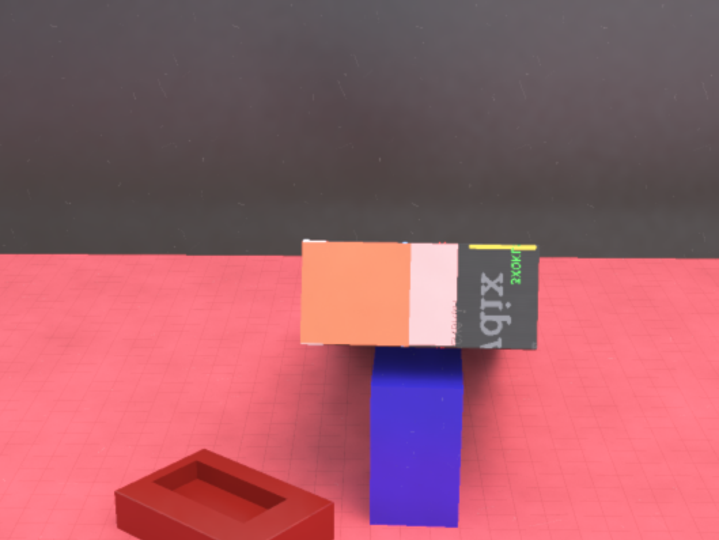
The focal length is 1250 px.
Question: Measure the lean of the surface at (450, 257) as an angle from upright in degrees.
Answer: 22°

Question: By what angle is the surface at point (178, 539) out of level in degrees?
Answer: 90°

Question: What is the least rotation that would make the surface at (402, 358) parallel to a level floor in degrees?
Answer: 0°

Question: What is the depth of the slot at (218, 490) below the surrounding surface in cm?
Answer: 1.0 cm

